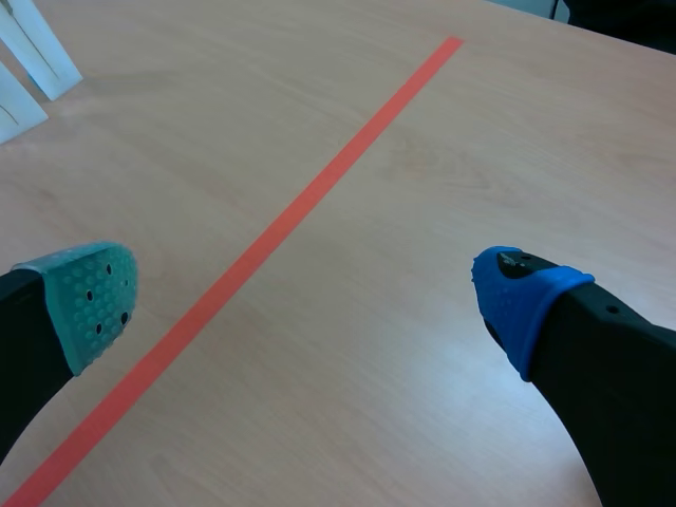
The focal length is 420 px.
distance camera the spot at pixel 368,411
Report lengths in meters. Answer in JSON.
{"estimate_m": 0.285}
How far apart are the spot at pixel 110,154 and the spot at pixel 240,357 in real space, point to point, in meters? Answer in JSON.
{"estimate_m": 0.267}
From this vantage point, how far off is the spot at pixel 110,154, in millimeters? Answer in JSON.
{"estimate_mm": 420}
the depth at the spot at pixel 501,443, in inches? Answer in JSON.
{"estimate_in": 10.7}
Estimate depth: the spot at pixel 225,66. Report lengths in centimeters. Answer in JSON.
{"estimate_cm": 48.9}
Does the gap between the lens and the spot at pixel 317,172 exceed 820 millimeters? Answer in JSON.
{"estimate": false}
